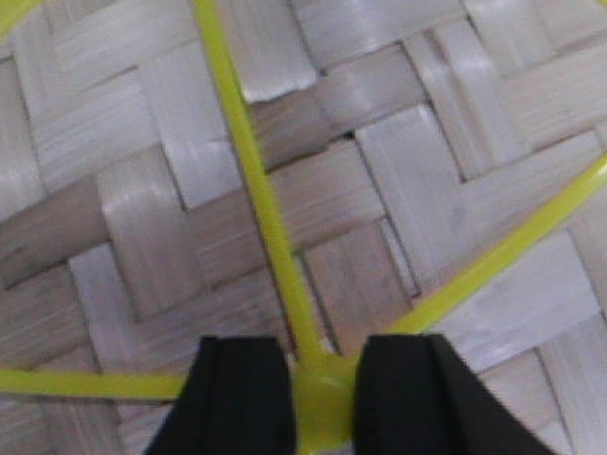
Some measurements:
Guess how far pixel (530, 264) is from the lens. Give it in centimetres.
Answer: 13.8 centimetres
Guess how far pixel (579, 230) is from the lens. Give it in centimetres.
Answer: 14.0 centimetres
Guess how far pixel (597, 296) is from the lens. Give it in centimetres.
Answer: 13.9 centimetres
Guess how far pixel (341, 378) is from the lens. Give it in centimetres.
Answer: 13.0 centimetres
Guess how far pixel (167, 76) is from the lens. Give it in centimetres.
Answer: 14.0 centimetres
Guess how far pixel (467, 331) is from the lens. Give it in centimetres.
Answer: 13.4 centimetres
